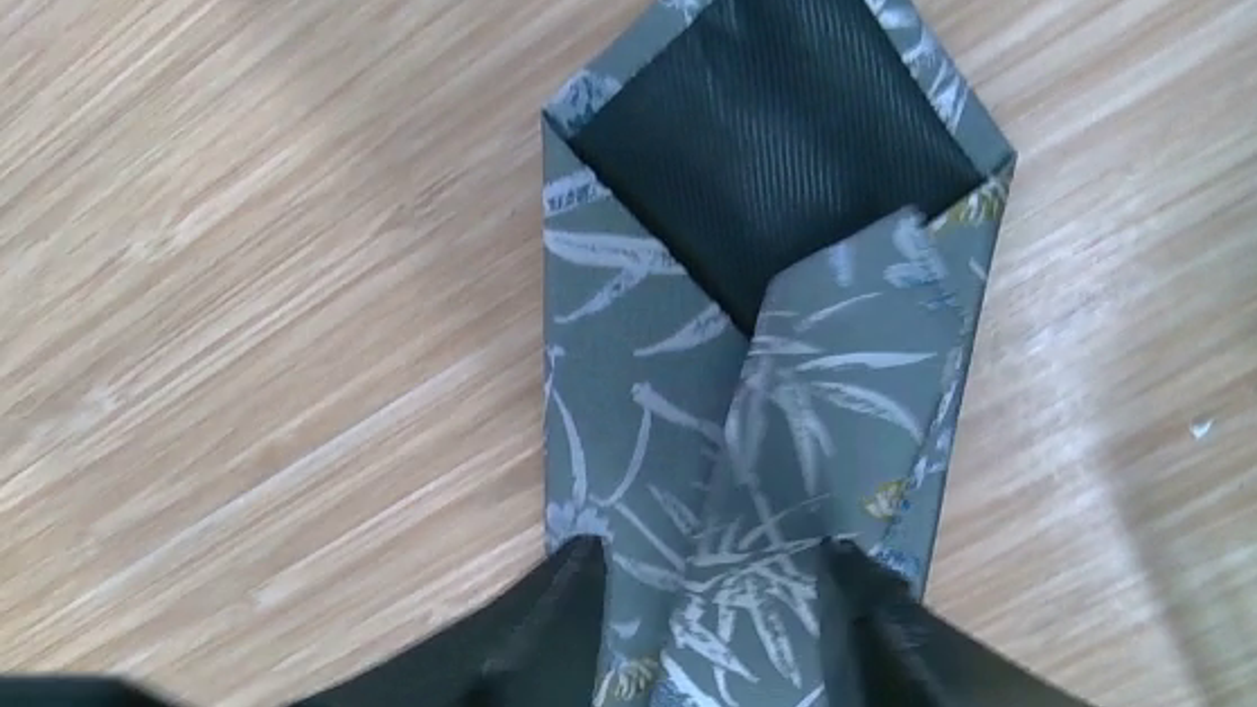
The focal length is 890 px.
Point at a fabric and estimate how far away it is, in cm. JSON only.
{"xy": [778, 172], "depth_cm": 14.6}
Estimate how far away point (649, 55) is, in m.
0.146
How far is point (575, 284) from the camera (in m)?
0.156
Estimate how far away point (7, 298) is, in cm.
17.2
